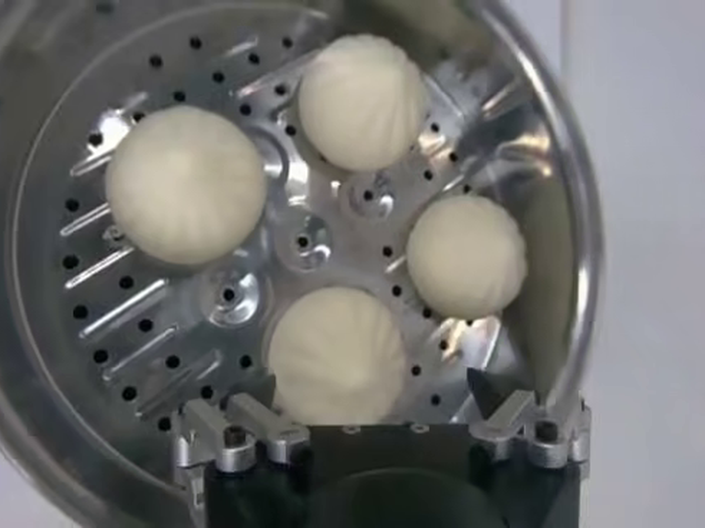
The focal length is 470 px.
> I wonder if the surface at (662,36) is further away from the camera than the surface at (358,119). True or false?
true
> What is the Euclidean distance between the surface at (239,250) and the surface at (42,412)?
117 mm
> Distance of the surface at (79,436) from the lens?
200 mm
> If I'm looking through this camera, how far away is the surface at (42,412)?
190 mm
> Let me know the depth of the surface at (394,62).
251 mm
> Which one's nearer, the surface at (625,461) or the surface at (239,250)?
the surface at (239,250)
